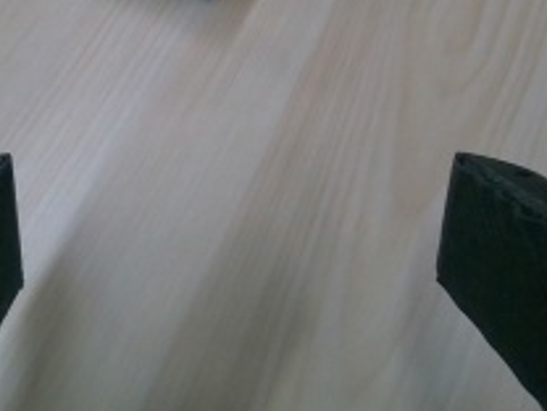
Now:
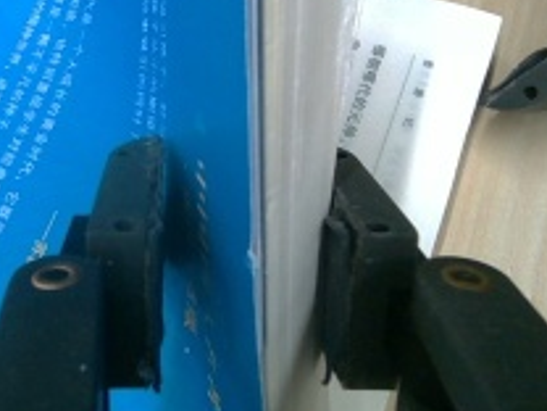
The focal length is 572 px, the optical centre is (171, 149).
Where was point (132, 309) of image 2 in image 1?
on the gripper
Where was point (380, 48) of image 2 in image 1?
out of view
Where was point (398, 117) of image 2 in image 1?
out of view
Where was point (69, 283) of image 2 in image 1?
on the gripper
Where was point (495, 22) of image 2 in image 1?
out of view
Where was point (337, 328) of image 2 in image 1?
on the gripper
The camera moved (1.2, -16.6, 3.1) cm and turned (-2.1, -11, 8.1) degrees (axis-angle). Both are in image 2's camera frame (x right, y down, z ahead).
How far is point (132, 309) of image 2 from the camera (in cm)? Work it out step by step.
Match in image 1: it moves with the camera, so can't triangulate
Depth by eye: about 7.5 cm
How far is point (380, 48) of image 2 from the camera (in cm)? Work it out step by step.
Match in image 1: out of view, so can't triangulate
Depth by eye: about 17.0 cm
